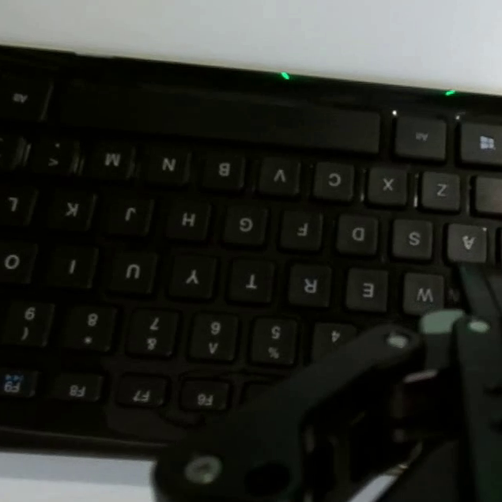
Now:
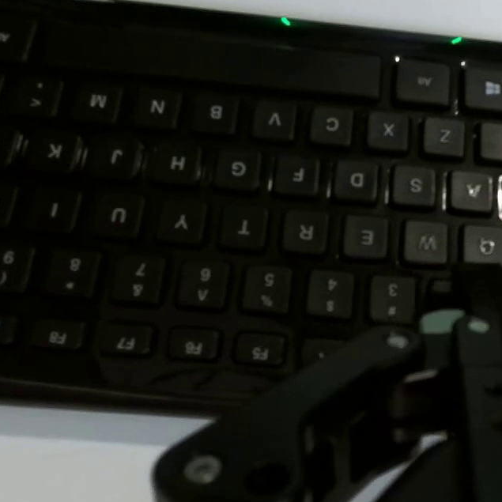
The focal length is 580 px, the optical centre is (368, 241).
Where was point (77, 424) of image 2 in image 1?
[94, 468]
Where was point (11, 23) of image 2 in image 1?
[29, 84]
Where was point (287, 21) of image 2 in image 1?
[287, 77]
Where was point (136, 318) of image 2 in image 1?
[150, 371]
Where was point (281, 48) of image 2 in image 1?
[285, 105]
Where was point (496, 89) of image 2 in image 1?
[490, 144]
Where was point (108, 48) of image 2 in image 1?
[121, 108]
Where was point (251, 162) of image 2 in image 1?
[257, 218]
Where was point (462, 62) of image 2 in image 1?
[457, 116]
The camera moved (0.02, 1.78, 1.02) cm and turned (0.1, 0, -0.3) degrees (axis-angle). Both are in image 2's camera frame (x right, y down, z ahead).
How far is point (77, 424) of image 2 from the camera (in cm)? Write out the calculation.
Same point in image 1: (94, 468)
Lens distortion: small
Without the rotation = (94, 468) rotated by (-0.1, 0, 0.3) degrees = (93, 468)
Disparity in y = 468 − 424 = 44 px
Pixels from centre = 468 − 241 = 227 px
Depth = (focal length × move down − pixels from centre × move ahead) / disparity = (580 × 1.78 − 227 × 1.02) / 44 = (1032.4 − 231.54) / 44 = 800.86 / 44 = 18.2 cm
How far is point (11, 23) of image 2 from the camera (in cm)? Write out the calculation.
Same point in image 1: (29, 84)
Lens distortion: small
Without the rotation = (29, 84) rotated by (-0.1, 0, 0.3) degrees = (30, 83)
Disparity in y = 83 − 23 = 60 px
Pixels from centre = 83 − 241 = -158 px
Depth = (focal length × move down − pixels from centre × move ahead) / disparity = (580 × 1.78 − (-158) × 1.02) / 60 = (1032.4 − (-161.16)) / 60 = 1193.56 / 60 = 19.9 cm
